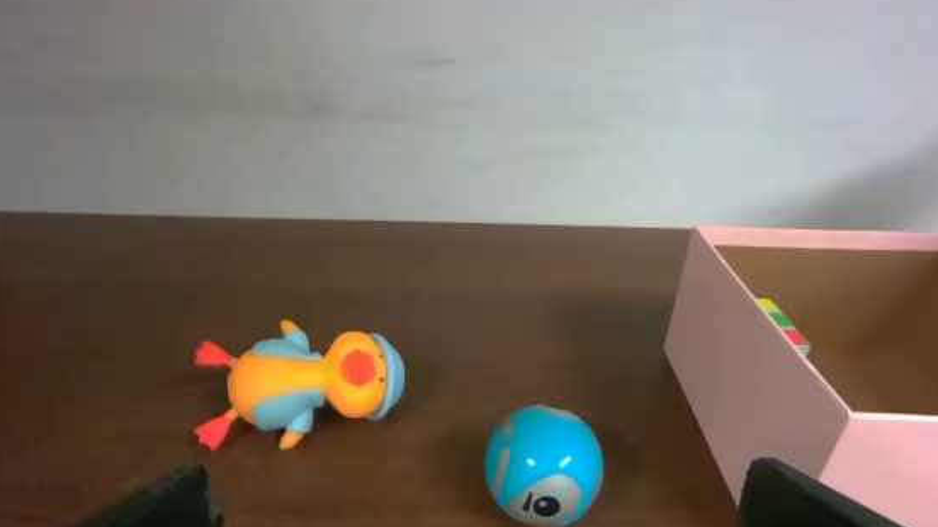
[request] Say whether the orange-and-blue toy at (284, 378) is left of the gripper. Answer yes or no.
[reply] yes
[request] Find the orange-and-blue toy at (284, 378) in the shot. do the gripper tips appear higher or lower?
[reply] lower
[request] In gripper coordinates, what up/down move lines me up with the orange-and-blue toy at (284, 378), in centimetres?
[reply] 10.7 centimetres down
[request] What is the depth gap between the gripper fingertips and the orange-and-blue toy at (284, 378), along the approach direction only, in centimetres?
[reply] 18.8 centimetres
